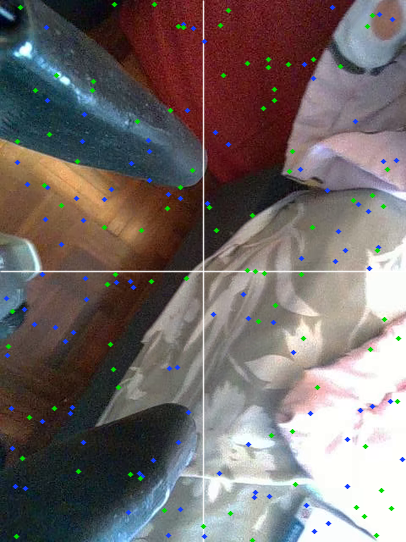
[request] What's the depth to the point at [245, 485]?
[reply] 26.8 centimeters
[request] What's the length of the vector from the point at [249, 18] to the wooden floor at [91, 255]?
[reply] 42.2 centimeters
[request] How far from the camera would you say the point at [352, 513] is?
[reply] 26.1 centimeters
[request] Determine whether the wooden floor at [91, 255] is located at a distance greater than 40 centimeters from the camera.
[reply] yes
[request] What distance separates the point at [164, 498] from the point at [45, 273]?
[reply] 56.2 centimeters
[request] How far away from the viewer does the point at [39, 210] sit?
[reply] 56.5 centimeters
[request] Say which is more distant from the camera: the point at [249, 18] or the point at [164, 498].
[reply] the point at [249, 18]
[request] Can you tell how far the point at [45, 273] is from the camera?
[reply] 57.0 centimeters
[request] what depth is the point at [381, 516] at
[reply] 27.3 centimeters
